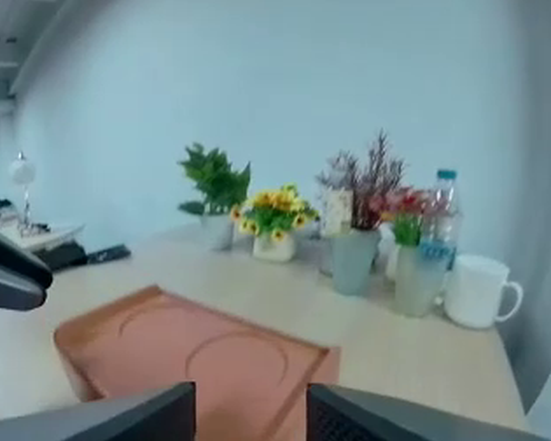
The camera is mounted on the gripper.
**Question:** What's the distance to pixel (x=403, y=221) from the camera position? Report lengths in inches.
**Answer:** Somewhere near 18.3 in.

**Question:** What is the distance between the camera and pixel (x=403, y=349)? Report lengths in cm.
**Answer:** Roughly 30.0 cm from the viewpoint.

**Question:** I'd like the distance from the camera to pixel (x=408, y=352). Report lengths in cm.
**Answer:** Somewhere near 29.3 cm.

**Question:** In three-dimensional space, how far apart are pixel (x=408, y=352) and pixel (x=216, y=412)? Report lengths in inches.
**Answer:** I get 10.3 in.

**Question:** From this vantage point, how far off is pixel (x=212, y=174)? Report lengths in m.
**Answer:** Somewhere near 0.686 m.

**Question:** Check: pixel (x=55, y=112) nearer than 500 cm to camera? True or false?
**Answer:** true

